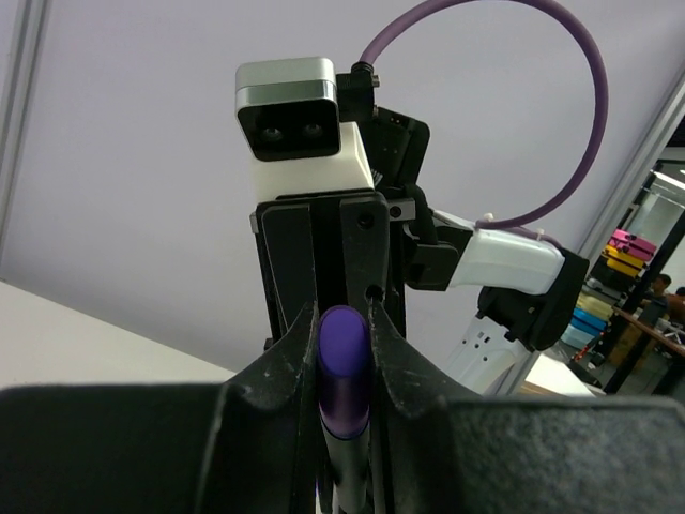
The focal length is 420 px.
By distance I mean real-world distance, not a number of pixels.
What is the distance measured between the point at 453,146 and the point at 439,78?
11.3cm

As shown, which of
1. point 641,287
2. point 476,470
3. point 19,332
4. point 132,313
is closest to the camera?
point 476,470

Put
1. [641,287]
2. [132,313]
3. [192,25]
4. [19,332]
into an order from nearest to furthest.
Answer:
[19,332]
[192,25]
[132,313]
[641,287]

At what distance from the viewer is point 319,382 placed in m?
0.097

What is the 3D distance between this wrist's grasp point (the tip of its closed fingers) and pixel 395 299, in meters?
0.050

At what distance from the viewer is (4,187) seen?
0.756 m

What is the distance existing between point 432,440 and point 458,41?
75.8cm

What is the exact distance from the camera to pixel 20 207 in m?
0.776

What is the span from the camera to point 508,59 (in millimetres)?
681

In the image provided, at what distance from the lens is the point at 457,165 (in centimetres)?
73.1

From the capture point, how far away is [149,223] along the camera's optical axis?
77.6 cm

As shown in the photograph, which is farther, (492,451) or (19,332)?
(19,332)

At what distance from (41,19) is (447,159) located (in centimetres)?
71.5

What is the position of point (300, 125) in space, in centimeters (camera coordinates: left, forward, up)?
(2.0, 17.6, 5.6)

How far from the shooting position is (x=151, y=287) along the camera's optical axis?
2.652 feet

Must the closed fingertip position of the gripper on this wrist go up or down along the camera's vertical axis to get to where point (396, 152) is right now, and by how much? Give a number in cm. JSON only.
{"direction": "up", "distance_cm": 8.5}

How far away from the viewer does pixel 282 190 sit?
0.201m

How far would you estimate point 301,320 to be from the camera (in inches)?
4.91

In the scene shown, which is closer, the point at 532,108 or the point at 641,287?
the point at 532,108

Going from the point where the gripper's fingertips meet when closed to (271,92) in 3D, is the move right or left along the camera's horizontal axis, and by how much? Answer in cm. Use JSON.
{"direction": "left", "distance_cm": 2.8}

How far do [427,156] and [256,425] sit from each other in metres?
0.723

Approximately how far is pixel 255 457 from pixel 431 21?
0.753 m

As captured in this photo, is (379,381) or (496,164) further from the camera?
(496,164)

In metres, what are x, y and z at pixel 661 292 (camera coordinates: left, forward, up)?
(-3.029, 4.007, -0.326)

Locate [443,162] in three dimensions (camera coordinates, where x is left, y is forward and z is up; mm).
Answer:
(-165, 726, 168)

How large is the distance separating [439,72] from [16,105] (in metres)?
0.724

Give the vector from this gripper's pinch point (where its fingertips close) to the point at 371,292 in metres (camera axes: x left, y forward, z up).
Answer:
(-0.012, 0.034, 0.004)
